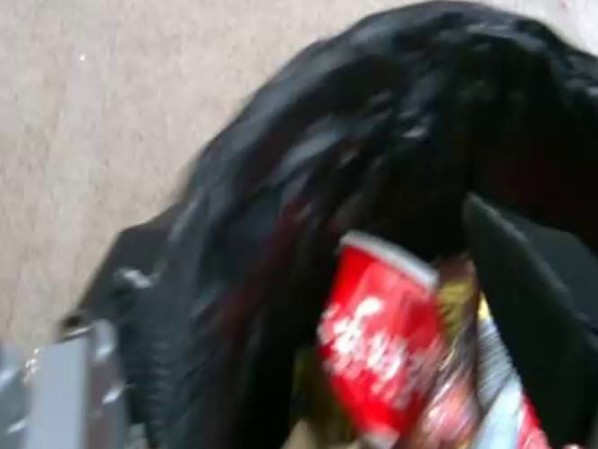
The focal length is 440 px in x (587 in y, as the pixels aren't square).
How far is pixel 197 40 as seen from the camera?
23.19 inches

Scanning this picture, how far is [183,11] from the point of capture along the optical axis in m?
0.613

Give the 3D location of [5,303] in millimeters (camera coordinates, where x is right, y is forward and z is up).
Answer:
(-274, 395, -55)

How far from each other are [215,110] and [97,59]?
16.3 cm

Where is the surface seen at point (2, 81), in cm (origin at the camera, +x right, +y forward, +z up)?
(-35.7, 51.1, 12.9)

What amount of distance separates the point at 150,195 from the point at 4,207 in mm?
147

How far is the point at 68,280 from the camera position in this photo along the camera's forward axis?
41.3 cm

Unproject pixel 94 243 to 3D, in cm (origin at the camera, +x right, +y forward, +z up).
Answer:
(-20.8, 43.5, -1.4)

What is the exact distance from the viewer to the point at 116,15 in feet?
1.934

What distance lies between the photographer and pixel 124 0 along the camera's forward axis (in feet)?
1.986

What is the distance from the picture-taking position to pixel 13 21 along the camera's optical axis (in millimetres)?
558

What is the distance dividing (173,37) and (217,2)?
0.087 meters

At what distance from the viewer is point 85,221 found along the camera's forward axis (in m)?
0.444

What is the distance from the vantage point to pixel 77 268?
42.0cm

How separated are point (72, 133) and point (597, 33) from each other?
0.839 meters

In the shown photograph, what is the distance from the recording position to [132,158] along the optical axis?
1.600ft

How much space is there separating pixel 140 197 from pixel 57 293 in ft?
0.361

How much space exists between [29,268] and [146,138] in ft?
0.535
